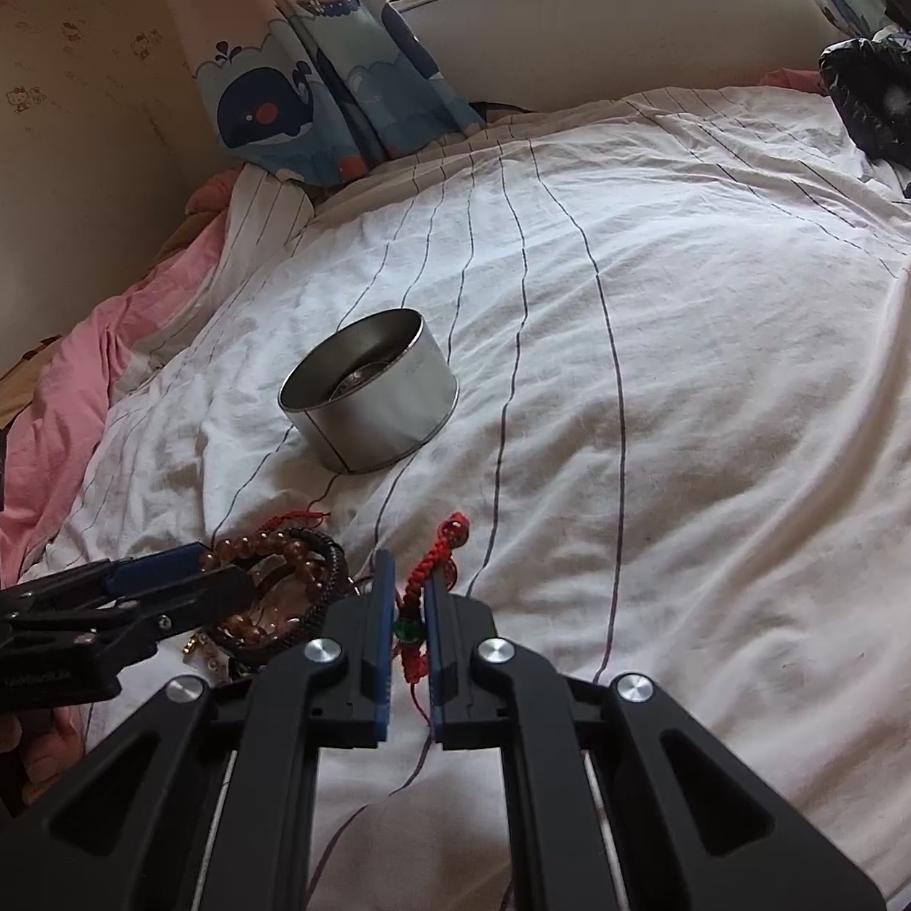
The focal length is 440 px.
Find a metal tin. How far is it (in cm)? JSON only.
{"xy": [372, 393], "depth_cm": 22.0}
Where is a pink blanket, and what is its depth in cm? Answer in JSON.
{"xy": [52, 441], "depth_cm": 37.3}
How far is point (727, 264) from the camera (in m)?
0.208
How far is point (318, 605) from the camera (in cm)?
16.3
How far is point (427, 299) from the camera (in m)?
0.360
